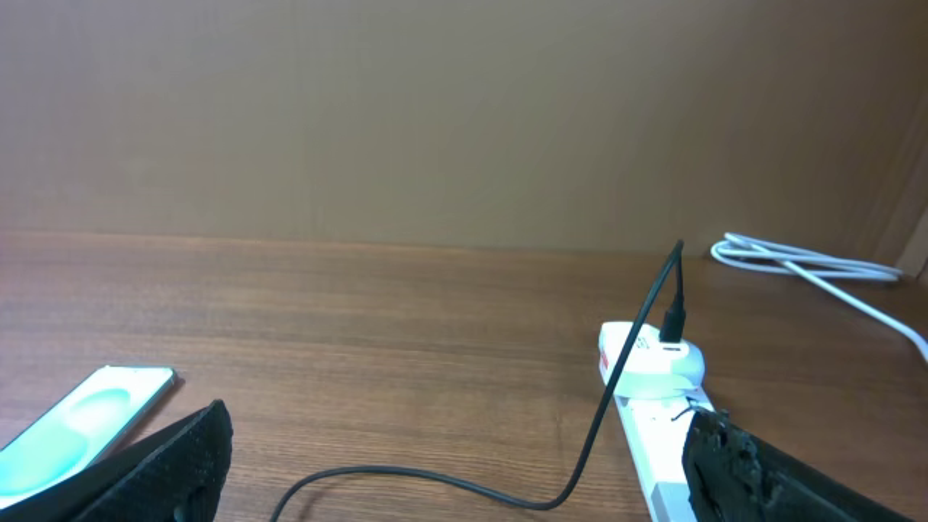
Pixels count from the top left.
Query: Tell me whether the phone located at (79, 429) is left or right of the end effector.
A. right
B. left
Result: B. left
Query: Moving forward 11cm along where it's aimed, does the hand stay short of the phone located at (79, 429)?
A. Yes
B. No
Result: A. Yes
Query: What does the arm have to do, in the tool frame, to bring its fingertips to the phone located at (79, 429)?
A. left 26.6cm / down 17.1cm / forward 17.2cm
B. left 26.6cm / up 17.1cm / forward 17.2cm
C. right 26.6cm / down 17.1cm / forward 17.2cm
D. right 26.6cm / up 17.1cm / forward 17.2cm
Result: A. left 26.6cm / down 17.1cm / forward 17.2cm
